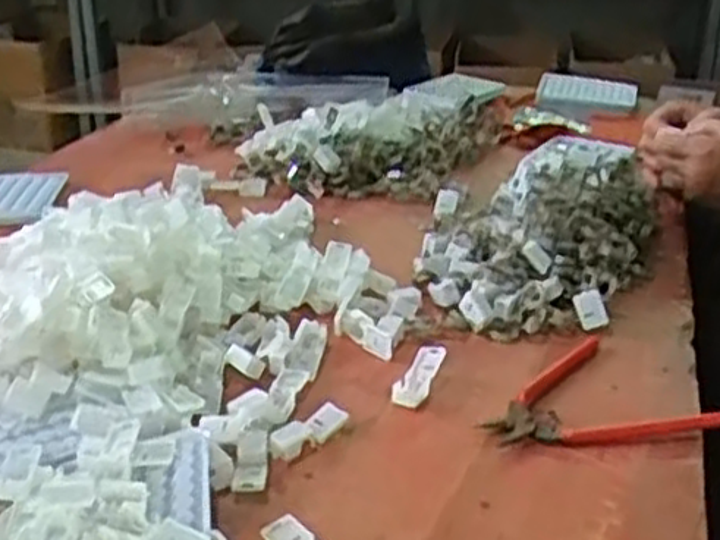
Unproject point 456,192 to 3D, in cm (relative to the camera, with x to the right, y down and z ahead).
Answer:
(9.2, -7.3, 92.7)

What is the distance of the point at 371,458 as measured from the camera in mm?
586

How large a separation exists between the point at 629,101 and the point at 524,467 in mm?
803

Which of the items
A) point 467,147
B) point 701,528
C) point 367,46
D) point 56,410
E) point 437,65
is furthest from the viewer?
point 437,65

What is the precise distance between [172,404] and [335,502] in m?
0.13

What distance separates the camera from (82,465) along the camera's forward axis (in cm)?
54.6

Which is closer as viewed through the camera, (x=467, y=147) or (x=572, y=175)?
(x=572, y=175)

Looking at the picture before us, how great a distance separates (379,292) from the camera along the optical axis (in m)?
0.77

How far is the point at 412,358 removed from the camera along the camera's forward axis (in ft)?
2.23

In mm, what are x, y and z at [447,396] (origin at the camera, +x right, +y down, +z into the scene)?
(59, 85, 647)

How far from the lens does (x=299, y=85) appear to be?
1193 millimetres

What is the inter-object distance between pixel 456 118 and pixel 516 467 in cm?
62.6

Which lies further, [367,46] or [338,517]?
[367,46]

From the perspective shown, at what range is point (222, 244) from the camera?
75.8 cm

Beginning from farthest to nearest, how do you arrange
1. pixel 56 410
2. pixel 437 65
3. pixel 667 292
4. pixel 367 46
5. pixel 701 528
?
pixel 437 65 > pixel 367 46 > pixel 667 292 > pixel 56 410 > pixel 701 528

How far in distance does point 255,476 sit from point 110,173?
576 millimetres

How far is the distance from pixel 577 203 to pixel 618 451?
0.28 meters

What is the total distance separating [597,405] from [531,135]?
1.797 feet

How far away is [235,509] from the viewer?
545 mm

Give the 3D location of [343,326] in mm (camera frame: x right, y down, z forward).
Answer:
(-12, 42, 722)

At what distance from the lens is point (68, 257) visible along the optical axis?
70.4 cm

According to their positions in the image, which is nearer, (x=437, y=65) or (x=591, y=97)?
(x=591, y=97)

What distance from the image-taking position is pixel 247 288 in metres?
0.75
